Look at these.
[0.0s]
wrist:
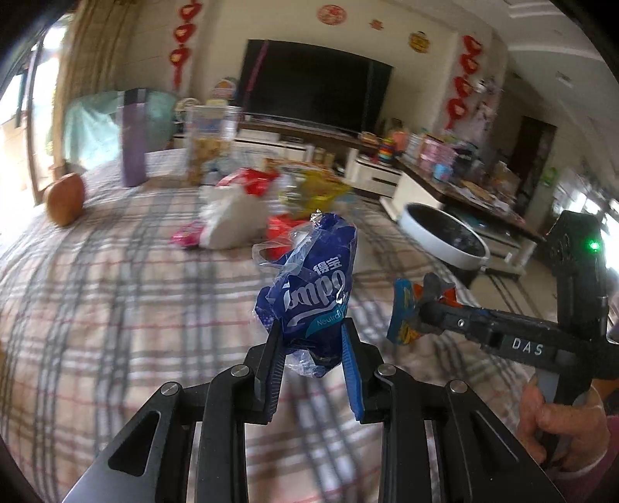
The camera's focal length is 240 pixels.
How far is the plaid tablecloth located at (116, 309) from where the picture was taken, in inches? about 6.9 inches
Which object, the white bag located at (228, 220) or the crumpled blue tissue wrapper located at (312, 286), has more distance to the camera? the white bag
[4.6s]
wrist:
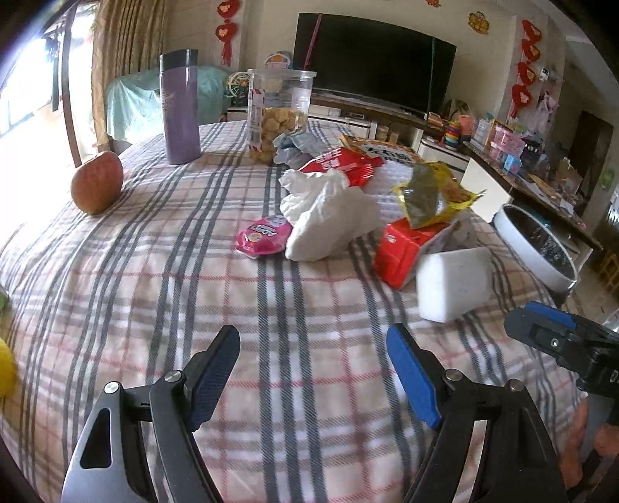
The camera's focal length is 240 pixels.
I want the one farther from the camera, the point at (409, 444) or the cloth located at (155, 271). the cloth located at (155, 271)
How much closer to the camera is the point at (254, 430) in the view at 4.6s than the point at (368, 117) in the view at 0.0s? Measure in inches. 59.8 inches
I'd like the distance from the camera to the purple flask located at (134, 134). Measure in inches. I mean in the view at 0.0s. about 11.6 inches
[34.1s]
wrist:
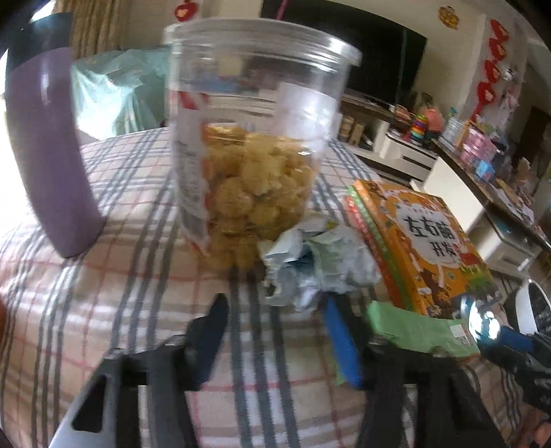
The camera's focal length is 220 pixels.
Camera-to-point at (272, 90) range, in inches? about 3.1 inches
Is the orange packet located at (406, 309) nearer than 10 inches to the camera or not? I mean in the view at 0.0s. yes
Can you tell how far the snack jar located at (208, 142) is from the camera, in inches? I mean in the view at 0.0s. about 14.1 inches
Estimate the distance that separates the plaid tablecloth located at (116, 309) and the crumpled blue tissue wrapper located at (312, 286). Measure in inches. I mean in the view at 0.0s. about 8.2 inches
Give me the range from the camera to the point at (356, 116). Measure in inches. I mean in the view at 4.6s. about 59.7 inches
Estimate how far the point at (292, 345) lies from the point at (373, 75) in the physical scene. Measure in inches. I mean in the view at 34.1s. about 66.9 inches
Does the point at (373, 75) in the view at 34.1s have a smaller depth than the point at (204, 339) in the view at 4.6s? no
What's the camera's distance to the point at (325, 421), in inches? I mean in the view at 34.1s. about 3.1 inches
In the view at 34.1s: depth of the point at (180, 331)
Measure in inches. about 4.1 inches
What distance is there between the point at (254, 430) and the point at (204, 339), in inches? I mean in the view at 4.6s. about 2.7 inches
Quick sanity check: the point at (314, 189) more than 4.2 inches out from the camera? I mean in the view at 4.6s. yes
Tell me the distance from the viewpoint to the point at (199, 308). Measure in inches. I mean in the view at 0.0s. about 8.2 inches
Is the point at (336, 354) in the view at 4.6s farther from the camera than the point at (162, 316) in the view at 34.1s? yes
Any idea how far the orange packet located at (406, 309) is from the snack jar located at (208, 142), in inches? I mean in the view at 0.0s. about 16.1 inches
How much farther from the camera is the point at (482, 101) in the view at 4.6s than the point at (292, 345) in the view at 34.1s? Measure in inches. 45.9 inches
